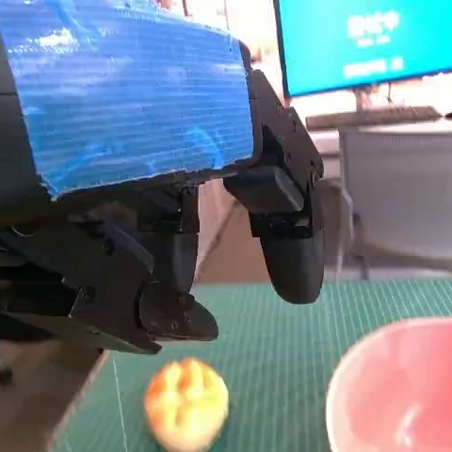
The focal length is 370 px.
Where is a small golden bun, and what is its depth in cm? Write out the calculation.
Location: (185, 402)
Opposite edges: (144, 404), (228, 404)
Size in the image = 228 - 144 = 84 px
Actual size ≈ 7.3 cm
Depth = focal length * actual size / size in the image = 370 * 7.3 / 84 = 32.2 cm
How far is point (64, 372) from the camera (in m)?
1.419
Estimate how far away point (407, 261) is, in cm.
112.6
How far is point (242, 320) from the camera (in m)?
0.468
